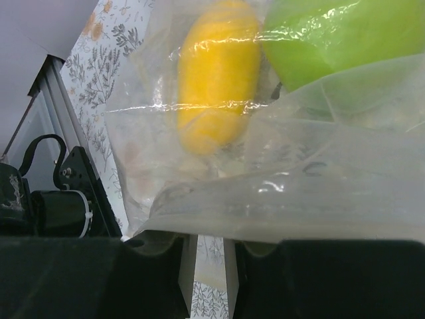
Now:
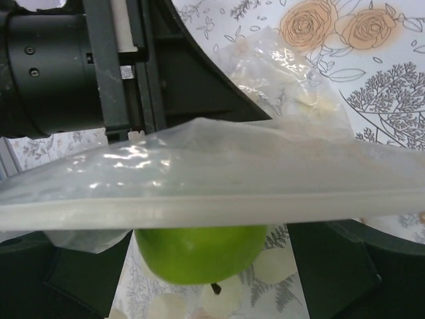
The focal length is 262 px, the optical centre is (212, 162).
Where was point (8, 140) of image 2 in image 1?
[63, 86]
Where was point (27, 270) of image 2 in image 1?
on the gripper
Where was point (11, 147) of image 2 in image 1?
[66, 94]
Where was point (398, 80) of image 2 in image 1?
out of view
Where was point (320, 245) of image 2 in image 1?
on the gripper
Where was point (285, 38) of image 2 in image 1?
out of view
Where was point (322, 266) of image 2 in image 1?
on the gripper
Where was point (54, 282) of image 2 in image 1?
on the gripper
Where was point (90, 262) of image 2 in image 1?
on the gripper
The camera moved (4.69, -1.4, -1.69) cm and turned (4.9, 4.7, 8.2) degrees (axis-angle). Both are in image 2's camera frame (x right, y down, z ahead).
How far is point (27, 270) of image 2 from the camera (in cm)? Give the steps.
In image 1: it moves with the camera, so can't triangulate
Depth ~ 6.2 cm
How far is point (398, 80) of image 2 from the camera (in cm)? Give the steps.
In image 1: out of view, so can't triangulate
Depth ~ 15.0 cm
